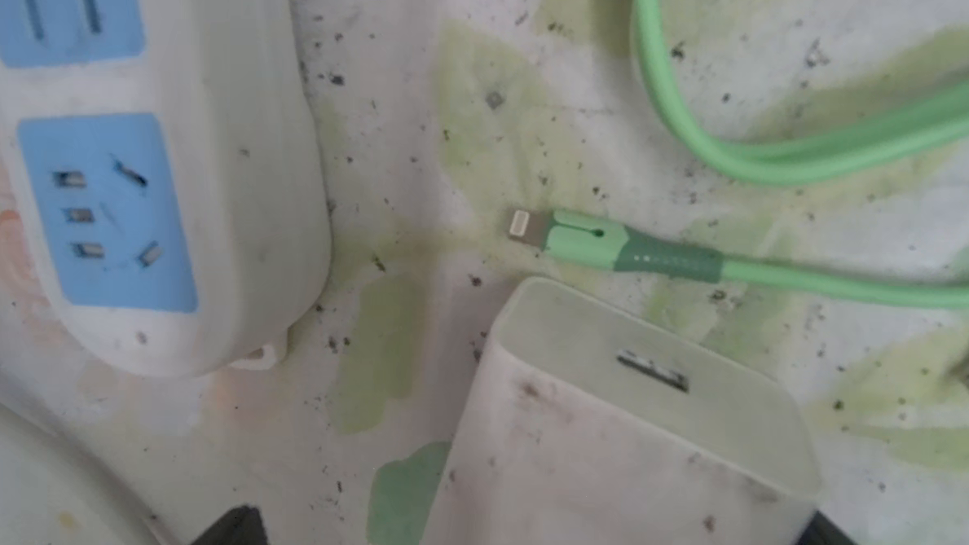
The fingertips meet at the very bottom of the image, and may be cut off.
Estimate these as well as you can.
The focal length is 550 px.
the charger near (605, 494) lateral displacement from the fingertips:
0.5 inches right
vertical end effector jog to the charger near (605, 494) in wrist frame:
0.7 inches up
